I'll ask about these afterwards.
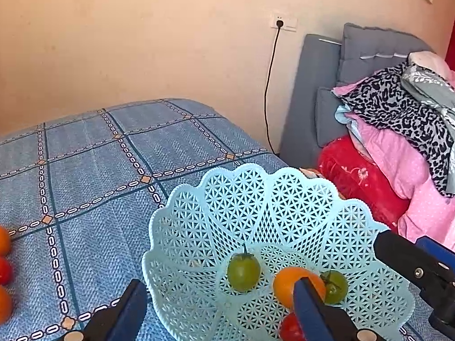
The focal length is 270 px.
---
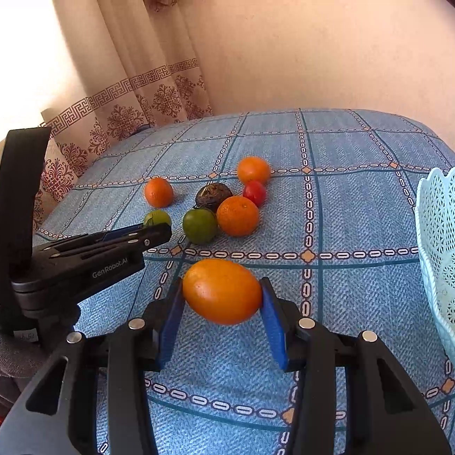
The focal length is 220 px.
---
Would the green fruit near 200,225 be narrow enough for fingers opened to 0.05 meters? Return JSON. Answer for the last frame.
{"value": true}
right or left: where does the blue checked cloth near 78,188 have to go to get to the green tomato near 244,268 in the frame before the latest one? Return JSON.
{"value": "right"}
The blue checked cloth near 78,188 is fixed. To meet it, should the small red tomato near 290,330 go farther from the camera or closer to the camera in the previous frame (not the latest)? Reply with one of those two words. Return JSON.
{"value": "farther"}
